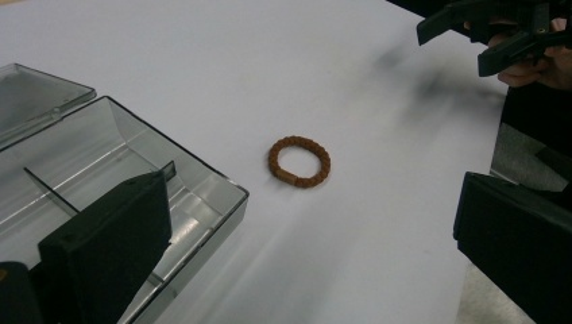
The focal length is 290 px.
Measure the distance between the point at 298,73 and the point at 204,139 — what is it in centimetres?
14.6

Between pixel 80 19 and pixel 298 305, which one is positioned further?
pixel 80 19

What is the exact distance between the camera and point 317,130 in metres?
0.29

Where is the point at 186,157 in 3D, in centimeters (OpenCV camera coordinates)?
(-6.3, -0.3, 18.5)

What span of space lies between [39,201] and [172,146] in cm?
9.3

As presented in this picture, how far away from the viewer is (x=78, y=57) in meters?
0.28

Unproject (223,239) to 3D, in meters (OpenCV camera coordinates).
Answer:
(-0.040, 0.049, 0.184)

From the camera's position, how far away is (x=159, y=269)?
0.597 feet

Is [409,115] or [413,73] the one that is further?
[413,73]

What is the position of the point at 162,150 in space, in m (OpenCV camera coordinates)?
(-0.084, -0.008, 0.198)

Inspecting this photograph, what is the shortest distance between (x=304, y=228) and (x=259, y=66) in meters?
0.20

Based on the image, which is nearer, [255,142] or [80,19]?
[255,142]

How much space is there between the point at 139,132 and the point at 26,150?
0.201 feet

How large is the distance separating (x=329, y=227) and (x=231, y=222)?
0.275 ft

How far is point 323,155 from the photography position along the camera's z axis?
26.0cm

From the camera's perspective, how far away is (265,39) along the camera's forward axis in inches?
14.42

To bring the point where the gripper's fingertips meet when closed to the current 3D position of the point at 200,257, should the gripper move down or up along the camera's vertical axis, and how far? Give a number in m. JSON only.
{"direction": "down", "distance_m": 0.045}

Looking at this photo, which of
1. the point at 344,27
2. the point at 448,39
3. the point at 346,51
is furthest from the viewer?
the point at 448,39

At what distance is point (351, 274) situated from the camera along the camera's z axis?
0.674 ft

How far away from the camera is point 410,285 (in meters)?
0.21

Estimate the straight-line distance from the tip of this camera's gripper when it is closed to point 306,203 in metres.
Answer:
0.12

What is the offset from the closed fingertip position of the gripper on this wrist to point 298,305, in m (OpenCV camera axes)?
(-0.002, 0.084, 0.073)

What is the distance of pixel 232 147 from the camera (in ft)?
0.83

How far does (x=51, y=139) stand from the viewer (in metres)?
0.18

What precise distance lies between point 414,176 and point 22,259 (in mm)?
296

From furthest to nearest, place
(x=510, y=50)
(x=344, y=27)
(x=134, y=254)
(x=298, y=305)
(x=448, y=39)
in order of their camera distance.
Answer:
(x=448, y=39) → (x=344, y=27) → (x=510, y=50) → (x=298, y=305) → (x=134, y=254)

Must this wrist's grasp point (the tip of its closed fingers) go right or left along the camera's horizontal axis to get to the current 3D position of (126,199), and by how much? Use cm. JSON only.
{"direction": "left", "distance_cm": 4.8}
